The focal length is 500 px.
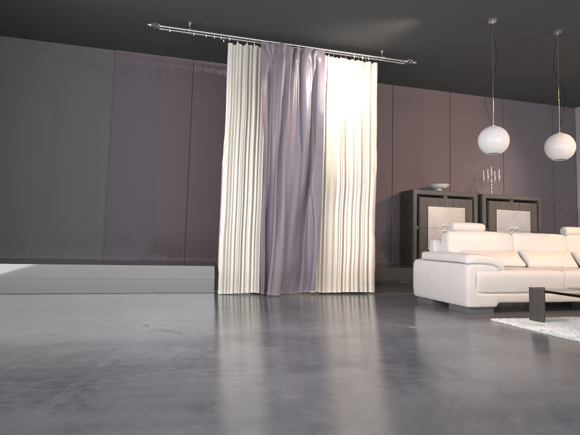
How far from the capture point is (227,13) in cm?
536

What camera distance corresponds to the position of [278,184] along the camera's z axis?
5646 mm

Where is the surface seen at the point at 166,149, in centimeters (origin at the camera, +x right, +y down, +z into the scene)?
(-162, -56, 659)

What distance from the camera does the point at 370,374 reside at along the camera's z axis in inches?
93.8

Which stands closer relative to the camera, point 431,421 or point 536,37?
point 431,421

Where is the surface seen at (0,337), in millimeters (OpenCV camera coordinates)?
(-1714, 857, 2973)

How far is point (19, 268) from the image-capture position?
508 cm

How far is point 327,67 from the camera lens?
6066 mm

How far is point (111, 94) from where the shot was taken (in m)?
6.46

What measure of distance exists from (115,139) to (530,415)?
18.8ft

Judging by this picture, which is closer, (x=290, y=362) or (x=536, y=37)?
(x=290, y=362)

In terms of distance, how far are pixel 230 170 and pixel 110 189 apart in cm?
175

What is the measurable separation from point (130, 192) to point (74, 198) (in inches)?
26.3

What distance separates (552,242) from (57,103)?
6.11 meters

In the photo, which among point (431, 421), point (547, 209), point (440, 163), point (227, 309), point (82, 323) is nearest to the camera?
point (431, 421)

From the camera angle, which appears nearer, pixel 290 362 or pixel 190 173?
pixel 290 362

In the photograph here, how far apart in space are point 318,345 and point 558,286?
117 inches

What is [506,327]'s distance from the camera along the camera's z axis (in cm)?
382

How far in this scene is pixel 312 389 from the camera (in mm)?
2112

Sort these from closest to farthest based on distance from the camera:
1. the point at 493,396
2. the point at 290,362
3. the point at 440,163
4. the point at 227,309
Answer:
the point at 493,396, the point at 290,362, the point at 227,309, the point at 440,163

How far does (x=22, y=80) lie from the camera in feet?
20.2

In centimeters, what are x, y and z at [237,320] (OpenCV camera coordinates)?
(-40, 97, 379)

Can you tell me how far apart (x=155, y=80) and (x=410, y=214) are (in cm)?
398
